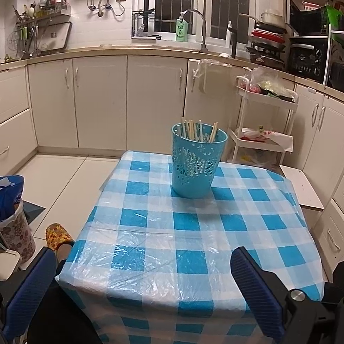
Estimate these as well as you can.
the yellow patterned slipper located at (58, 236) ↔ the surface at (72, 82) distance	1.03 m
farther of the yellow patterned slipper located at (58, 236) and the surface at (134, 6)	the surface at (134, 6)
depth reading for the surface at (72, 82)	1.27 m
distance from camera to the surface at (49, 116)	1.38 m
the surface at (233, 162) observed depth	1.29 m
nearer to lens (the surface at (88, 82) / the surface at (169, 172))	the surface at (169, 172)
